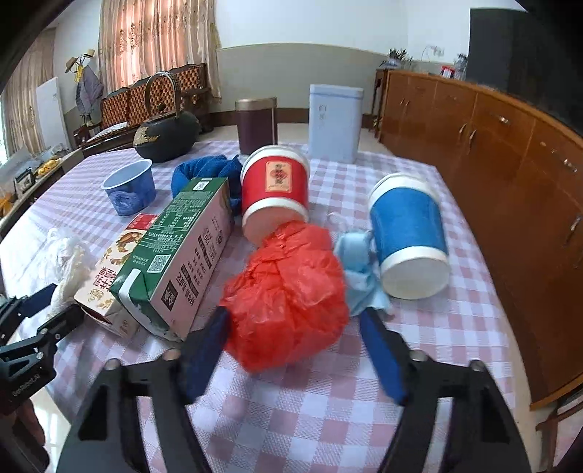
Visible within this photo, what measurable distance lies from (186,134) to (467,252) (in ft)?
1.602

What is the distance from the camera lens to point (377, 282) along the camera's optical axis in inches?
5.73

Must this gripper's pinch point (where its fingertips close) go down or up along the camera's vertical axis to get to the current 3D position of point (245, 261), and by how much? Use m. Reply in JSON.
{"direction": "up", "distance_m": 0.028}

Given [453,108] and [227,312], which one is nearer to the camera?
[227,312]

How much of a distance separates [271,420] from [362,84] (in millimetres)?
2709

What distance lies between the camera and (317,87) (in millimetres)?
267

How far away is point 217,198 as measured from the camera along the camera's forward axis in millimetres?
168

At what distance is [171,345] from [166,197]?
0.218 metres

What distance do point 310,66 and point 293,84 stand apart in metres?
0.287

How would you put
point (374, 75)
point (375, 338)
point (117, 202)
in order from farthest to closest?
point (374, 75) → point (117, 202) → point (375, 338)

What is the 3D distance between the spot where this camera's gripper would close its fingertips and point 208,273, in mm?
77

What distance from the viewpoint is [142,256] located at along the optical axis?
0.382 feet

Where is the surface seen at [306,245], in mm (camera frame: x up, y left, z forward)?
(3, -7, 128)

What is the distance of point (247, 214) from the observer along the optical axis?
0.541 ft

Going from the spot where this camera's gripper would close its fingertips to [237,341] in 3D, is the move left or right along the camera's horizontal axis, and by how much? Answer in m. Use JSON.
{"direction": "left", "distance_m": 0.028}

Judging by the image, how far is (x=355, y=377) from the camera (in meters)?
0.117

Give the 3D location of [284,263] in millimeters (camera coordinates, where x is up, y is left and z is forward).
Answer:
(-7, 5, 117)

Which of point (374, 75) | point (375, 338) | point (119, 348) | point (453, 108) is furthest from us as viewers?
point (374, 75)

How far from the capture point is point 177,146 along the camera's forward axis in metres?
0.355

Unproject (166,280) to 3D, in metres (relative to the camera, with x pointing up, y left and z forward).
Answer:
(-0.017, 0.071, 0.110)

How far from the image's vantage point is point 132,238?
0.515 feet

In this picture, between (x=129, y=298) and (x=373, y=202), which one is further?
(x=373, y=202)

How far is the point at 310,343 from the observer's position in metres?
0.102

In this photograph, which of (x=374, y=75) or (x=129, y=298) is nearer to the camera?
(x=129, y=298)

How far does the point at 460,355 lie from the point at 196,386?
168mm

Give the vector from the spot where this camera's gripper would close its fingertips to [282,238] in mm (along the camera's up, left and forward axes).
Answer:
(44, 8, 9)

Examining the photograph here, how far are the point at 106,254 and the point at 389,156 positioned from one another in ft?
1.479
